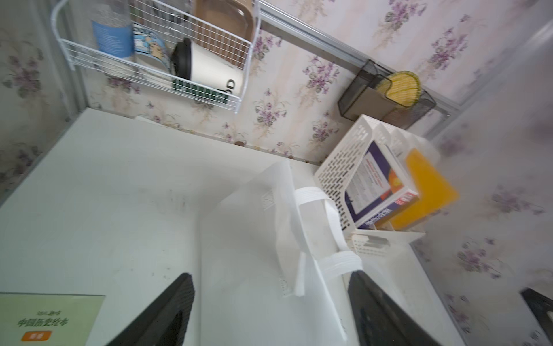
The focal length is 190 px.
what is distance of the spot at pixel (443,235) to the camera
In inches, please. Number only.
29

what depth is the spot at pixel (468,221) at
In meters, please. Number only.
0.68

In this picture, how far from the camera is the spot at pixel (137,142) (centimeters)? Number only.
54

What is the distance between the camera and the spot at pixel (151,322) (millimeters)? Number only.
64

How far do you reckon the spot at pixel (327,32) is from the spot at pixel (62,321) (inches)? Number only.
30

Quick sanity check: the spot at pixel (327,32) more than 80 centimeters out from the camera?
no

